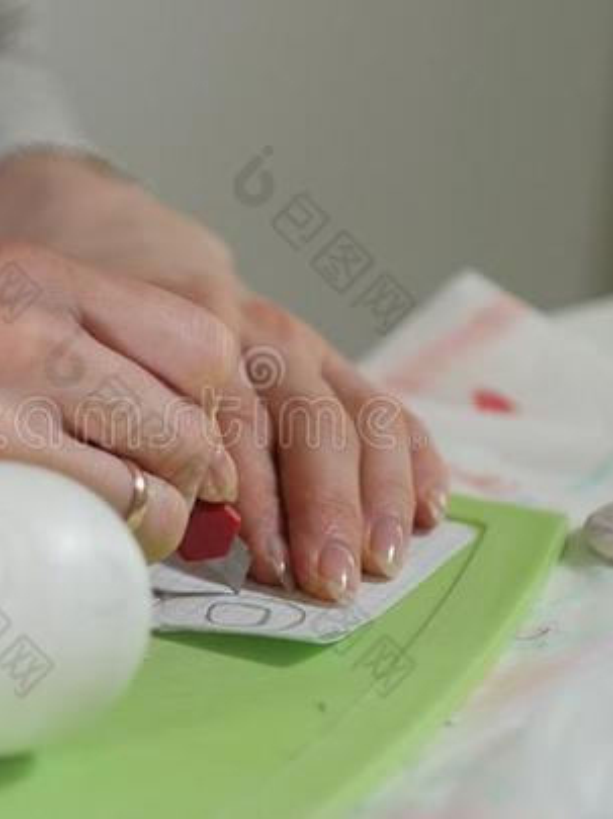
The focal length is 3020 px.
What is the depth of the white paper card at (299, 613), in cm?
66.2
